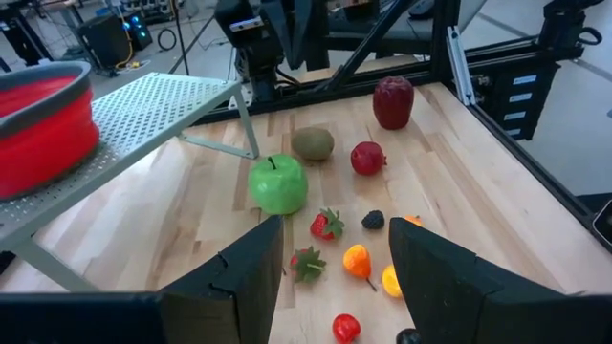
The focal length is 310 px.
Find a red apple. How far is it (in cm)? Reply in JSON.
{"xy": [394, 92], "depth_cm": 48.4}
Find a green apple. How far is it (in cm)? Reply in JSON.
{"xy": [277, 175], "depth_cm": 38.2}
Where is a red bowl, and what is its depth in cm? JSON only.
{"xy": [50, 134], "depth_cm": 27.9}
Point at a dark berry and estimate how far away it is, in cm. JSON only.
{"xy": [373, 223], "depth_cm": 36.4}
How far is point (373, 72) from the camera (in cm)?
67.7
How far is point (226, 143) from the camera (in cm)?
58.1
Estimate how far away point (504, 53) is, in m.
0.66
